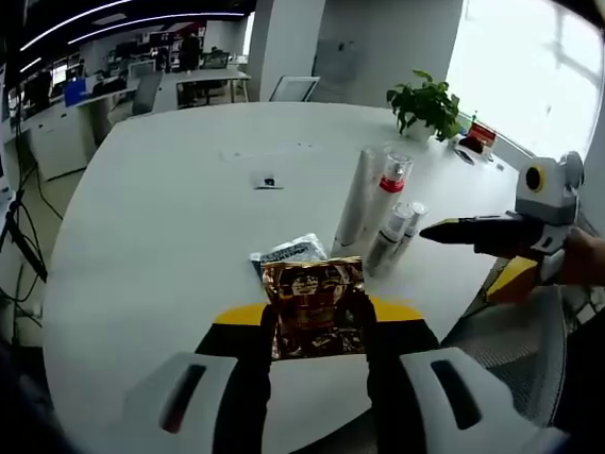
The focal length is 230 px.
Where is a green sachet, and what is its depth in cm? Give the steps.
Pixel: (288, 251)
Opposite edges: (252, 262), (322, 245)
Size in pixels = √((322 - 252)² + (262 - 245)²) = 72 px
Actual size ≈ 11.4 cm
Distance = focal length × actual size / size in pixels = 230 × 11.4 / 72 = 36.4 cm
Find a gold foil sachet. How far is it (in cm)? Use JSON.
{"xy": [314, 302], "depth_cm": 12.4}
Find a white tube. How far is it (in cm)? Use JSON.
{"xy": [352, 201], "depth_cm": 28.6}
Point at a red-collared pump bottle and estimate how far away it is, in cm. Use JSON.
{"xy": [388, 192], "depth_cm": 30.8}
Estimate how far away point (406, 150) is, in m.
0.85
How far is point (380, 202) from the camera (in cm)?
31.8
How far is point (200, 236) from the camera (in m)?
0.33
